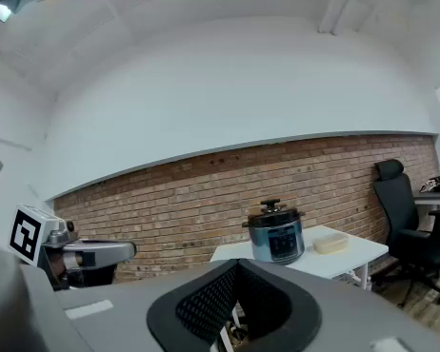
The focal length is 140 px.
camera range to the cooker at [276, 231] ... 501 mm
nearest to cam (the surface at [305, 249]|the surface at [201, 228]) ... the surface at [305, 249]
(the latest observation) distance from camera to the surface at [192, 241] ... 1017 mm
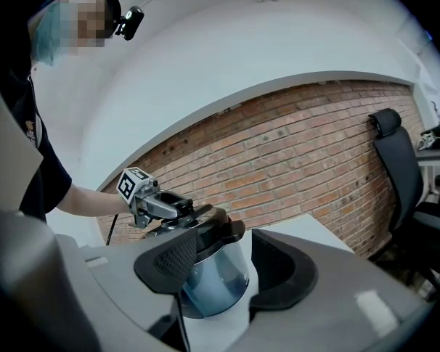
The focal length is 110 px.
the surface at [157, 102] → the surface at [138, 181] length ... 608 mm
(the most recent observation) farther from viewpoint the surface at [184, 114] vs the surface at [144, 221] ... the surface at [184, 114]
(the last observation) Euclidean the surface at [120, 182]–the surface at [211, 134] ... 513 mm
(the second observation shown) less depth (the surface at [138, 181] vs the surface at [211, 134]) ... the surface at [138, 181]
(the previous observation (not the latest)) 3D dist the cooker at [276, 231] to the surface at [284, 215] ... 74 mm
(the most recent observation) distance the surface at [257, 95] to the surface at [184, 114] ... 393 mm
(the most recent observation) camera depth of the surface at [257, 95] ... 487 mm
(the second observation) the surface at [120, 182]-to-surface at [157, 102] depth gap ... 329 mm
